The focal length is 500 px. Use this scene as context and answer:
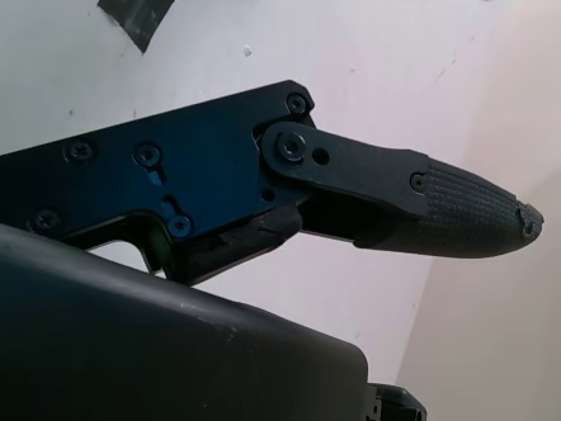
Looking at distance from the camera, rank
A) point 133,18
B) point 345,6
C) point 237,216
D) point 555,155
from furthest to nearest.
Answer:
point 555,155
point 345,6
point 133,18
point 237,216

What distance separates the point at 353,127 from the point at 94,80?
238 mm

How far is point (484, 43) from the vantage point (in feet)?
2.310

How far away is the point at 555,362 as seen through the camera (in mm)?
672

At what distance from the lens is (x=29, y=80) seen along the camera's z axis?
7.41 inches

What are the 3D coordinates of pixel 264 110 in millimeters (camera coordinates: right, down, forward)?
(-3, -18, 92)

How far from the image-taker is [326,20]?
13.80 inches

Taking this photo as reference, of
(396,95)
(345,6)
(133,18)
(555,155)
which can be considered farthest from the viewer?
(555,155)

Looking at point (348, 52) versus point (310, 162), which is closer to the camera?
point (310, 162)

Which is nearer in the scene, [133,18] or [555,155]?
[133,18]

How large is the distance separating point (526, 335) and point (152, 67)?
26.03 inches

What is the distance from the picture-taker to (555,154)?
756 mm

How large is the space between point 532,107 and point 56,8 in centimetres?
76.7

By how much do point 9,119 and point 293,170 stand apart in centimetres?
13.9

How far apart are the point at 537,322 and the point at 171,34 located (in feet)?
2.186

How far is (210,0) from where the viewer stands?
256 mm

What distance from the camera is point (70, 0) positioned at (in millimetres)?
196

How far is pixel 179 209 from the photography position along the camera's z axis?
3.26 inches

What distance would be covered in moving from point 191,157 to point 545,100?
839mm

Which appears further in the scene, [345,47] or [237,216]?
[345,47]

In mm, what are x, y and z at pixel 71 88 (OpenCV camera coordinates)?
(-80, -47, 202)

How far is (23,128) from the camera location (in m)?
0.189

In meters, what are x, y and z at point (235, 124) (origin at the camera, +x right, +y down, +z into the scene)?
(-0.008, -0.015, 0.090)
